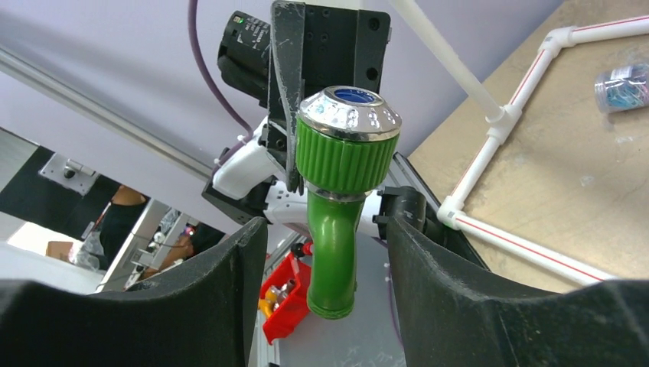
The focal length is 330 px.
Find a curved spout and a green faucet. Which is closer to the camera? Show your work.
Curved spout: pixel (334, 215), depth ≈ 13.2 cm
Green faucet: pixel (347, 121), depth ≈ 11.1 cm
Compare the depths: 11.1 < 13.2
Answer: green faucet
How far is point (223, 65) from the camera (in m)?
0.295
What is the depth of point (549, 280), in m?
0.425
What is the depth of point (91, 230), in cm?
101.1
